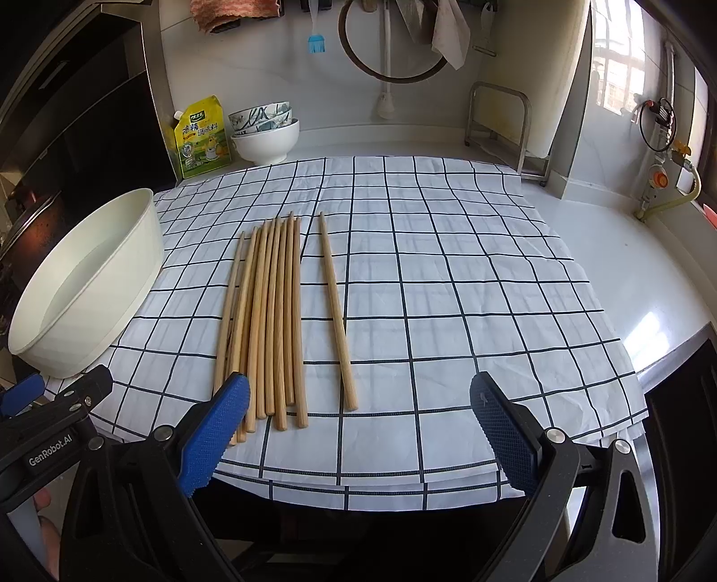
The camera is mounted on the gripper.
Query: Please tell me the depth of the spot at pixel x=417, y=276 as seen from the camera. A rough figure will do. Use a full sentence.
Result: The distance from the camera to the spot at pixel x=417, y=276 is 24 cm.
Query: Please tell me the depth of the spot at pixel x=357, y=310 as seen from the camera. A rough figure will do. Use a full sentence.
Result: The distance from the camera to the spot at pixel x=357, y=310 is 22 cm.
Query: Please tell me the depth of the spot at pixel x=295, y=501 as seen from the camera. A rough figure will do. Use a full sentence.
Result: The distance from the camera to the spot at pixel x=295, y=501 is 13 cm.
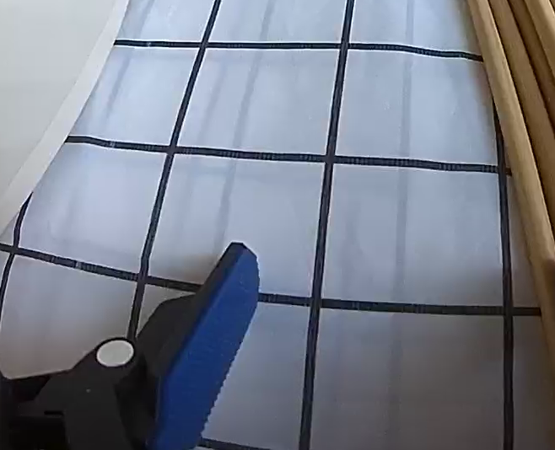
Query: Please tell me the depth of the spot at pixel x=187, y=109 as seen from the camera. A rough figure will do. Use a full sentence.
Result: The distance from the camera to the spot at pixel x=187, y=109 is 15 cm.
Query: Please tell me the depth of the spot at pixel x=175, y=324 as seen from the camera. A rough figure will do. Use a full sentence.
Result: The distance from the camera to the spot at pixel x=175, y=324 is 10 cm.
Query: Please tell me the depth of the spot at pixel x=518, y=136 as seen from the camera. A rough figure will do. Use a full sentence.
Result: The distance from the camera to the spot at pixel x=518, y=136 is 13 cm.
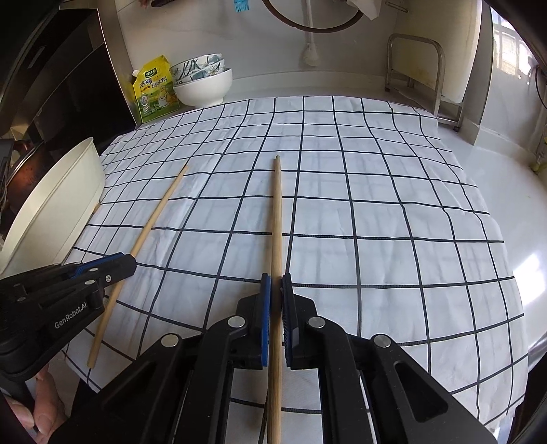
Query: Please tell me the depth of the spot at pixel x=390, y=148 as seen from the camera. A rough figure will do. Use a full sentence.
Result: The distance from the camera to the spot at pixel x=390, y=148 is 21 cm.
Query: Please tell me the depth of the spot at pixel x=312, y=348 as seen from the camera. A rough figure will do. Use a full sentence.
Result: The distance from the camera to the spot at pixel x=312, y=348 is 7 cm.
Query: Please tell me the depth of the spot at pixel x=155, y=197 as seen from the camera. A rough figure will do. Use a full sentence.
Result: The distance from the camera to the spot at pixel x=155, y=197 is 21 cm.
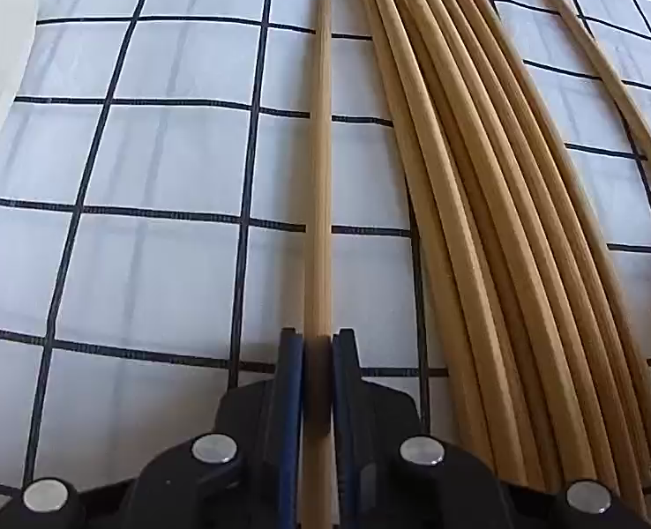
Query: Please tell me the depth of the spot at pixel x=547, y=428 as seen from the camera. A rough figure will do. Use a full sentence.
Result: The distance from the camera to the spot at pixel x=547, y=428 is 12 cm.
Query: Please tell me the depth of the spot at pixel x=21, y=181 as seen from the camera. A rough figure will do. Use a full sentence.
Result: The distance from the camera to the spot at pixel x=21, y=181 is 14 cm.
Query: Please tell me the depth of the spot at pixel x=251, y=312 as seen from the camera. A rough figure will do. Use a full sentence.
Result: The distance from the camera to the spot at pixel x=251, y=312 is 13 cm.
